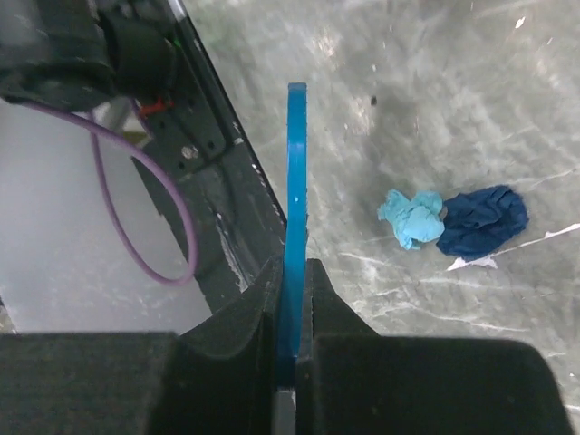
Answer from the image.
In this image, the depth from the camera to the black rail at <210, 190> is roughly 14.0 in.
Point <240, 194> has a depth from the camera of 13.5 in.
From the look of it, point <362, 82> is 10.7 in from the camera.
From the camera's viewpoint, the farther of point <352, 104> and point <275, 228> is point <275, 228>.
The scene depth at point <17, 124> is 18.8 in.
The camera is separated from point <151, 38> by 12.1 in.
